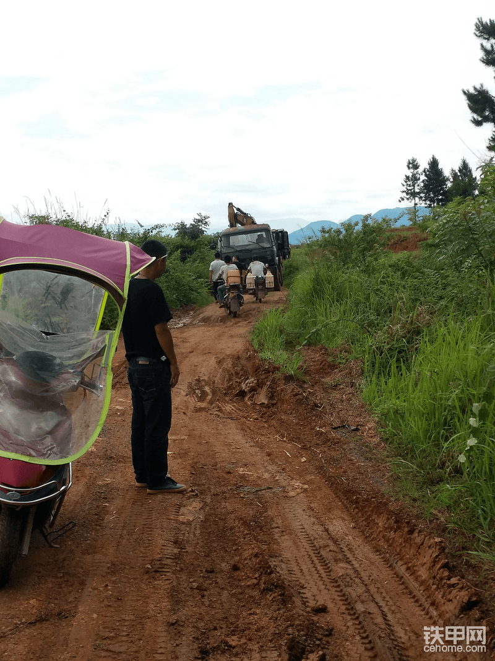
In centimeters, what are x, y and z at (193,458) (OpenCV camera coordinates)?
(-53, 125, 536)

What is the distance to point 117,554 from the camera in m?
3.54

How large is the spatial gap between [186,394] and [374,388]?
9.19 ft

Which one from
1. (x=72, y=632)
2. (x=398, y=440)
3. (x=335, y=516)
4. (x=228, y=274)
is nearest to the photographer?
(x=72, y=632)

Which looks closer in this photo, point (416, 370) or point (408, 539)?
point (408, 539)

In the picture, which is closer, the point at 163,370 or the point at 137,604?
the point at 137,604

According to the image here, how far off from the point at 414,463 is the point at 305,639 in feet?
7.25

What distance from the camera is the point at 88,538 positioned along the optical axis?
376 centimetres

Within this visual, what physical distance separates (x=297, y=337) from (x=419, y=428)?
183 inches

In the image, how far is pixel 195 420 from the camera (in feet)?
21.8

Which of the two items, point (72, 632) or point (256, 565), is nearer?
point (72, 632)

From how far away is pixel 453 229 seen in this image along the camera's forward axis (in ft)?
21.4

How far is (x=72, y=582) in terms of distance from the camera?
3.19 m

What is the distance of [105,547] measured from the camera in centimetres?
363

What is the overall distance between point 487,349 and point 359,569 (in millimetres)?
2428

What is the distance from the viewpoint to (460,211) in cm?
651

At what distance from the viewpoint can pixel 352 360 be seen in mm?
7223

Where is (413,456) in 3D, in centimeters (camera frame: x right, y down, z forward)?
(142, 108, 465)

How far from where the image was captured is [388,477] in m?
4.57

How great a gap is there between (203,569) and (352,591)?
2.96 feet

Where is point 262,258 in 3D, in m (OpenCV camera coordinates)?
(0.51, -2.54, 19.11)

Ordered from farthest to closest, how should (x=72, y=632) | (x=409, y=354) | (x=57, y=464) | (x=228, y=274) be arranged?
(x=228, y=274)
(x=409, y=354)
(x=57, y=464)
(x=72, y=632)

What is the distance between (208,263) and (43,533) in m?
20.0
